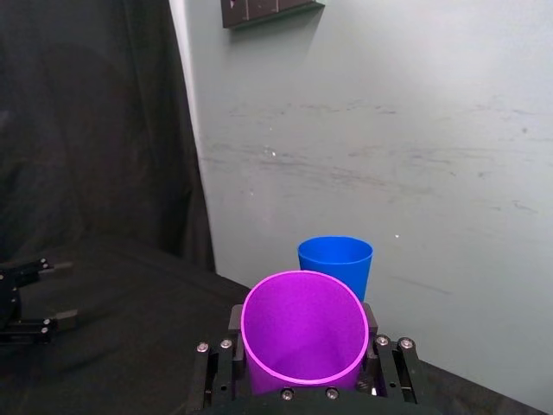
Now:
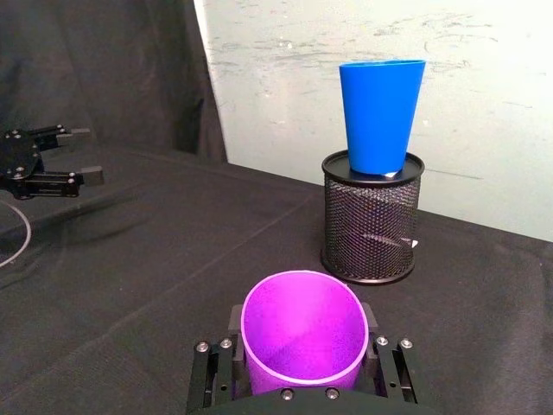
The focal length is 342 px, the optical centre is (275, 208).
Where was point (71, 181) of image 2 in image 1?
[44, 330]
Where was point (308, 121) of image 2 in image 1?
[289, 221]
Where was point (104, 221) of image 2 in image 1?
[77, 345]
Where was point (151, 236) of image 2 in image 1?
[122, 369]
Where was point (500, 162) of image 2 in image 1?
[467, 281]
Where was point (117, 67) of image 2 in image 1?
[111, 166]
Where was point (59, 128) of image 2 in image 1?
[42, 263]
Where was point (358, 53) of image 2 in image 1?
[334, 168]
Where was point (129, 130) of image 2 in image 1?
[116, 223]
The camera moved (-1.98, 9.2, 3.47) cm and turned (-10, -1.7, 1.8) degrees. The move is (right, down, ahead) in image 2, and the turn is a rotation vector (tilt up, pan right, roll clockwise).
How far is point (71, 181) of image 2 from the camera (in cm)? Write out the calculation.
In image 1: (44, 330)
Lens distortion: small
Corrected for the turn = (44, 330) rotated by (10, 1.7, -1.8) degrees = (71, 271)
Disparity in y = 271 - 181 = 90 px
Pixels from centre = 271 - 208 = 63 px
Depth = (focal length · move down - pixels from centre · move ahead) / disparity = (342 · 9.2 - 63 · 3.47) / 90 = (3146.4 - 218.61) / 90 = 2927.79 / 90 = 32.5 cm
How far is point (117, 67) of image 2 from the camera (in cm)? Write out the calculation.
In image 1: (111, 166)
Lens distortion: small
Corrected for the turn = (111, 166) rotated by (10, 1.7, -1.8) degrees = (115, 110)
Disparity in y = 110 - 67 = 43 px
Pixels from centre = 110 - 208 = -98 px
Depth = (focal length · move down - pixels from centre · move ahead) / disparity = (342 · 9.2 - (-98) · 3.47) / 43 = (3146.4 - (-340.06)) / 43 = 3486.46 / 43 = 81.1 cm
